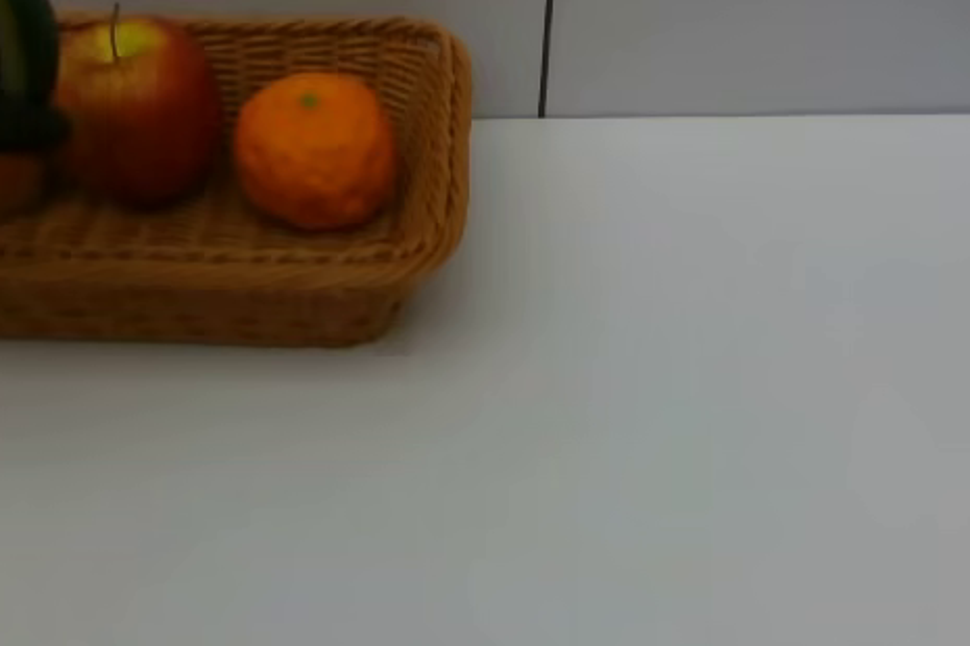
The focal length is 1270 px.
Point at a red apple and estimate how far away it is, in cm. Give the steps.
Pixel: (138, 90)
Edge pixels: (128, 20), (152, 206)
Apparent size = sqrt((152 - 128)^2 + (206 - 20)^2) = 188 px
Actual size ≈ 8.3 cm
Depth = focal length * actual size / apparent size = 1270 * 8.3 / 188 = 56.1 cm
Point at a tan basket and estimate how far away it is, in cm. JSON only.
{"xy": [203, 269], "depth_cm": 50.1}
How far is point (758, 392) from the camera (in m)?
0.548
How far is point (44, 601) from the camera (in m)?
0.471
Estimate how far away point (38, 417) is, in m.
0.534
